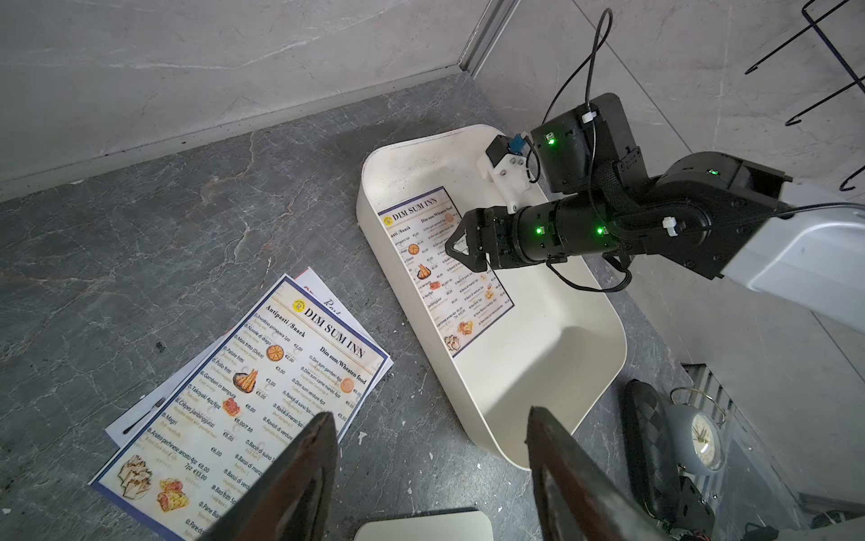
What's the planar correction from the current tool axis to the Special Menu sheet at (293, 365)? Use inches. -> The alignment correction needed for the Special Menu sheet at (293, 365) in the tool frame is 5.5 in left and 5.5 in down.
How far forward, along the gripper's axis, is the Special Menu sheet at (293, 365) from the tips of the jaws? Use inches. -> The Special Menu sheet at (293, 365) is 6.5 in ahead.
